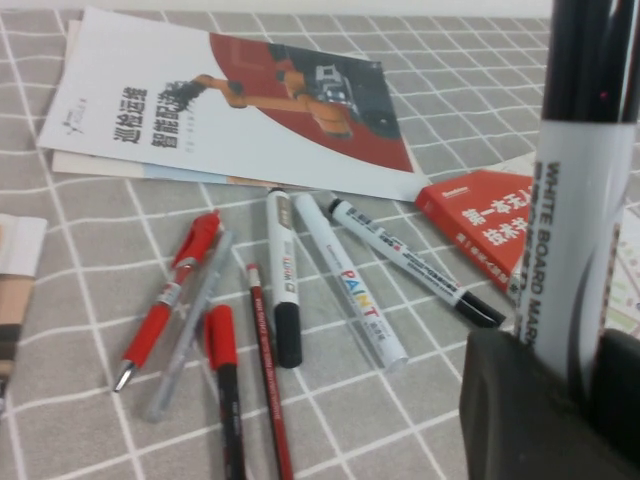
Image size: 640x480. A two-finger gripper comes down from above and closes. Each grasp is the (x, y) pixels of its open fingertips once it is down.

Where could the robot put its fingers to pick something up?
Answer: [[388, 279], [423, 254]]

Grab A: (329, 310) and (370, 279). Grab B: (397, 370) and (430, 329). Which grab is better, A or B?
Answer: A

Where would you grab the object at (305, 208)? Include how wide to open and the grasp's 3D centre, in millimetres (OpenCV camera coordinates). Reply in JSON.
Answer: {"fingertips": [[317, 281], [362, 273]], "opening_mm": 35, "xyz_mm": [17, 19, 400]}

